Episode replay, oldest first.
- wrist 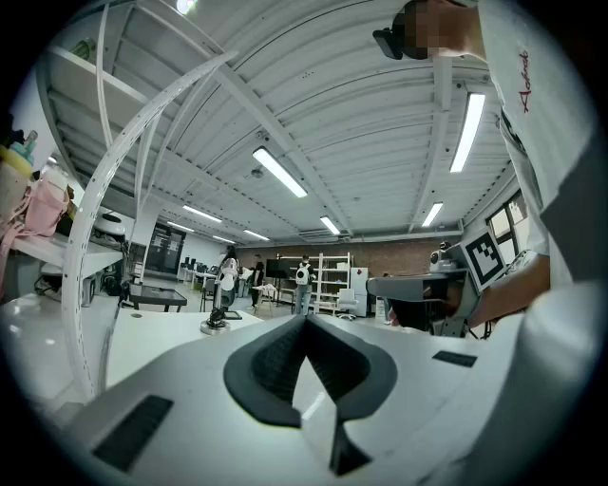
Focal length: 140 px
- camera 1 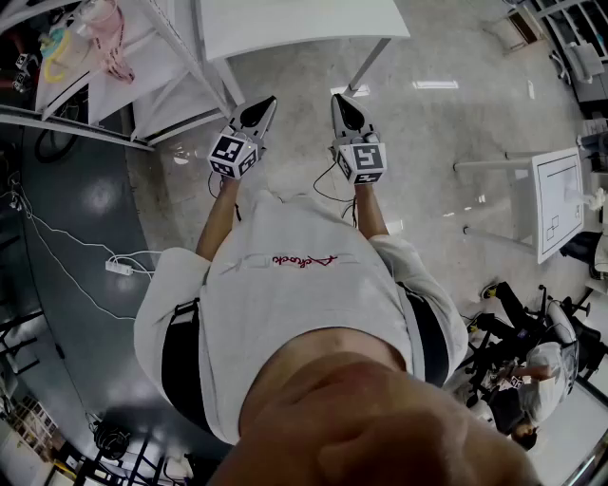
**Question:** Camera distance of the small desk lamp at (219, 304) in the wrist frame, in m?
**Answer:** Maybe 0.60 m.

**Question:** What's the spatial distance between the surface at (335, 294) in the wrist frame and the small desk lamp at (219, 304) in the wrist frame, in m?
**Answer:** 4.32 m or so.

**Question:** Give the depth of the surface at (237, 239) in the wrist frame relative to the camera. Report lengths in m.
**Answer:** I'd estimate 5.64 m.

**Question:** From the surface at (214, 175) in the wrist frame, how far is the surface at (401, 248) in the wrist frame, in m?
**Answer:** Close to 5.66 m.

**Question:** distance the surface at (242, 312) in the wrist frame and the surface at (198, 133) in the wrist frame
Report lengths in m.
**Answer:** Best guess: 2.50 m.

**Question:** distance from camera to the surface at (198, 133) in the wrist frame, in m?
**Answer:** 1.57 m or so.

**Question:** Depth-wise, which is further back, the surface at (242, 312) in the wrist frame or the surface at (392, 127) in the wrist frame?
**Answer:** That would be the surface at (392, 127) in the wrist frame.

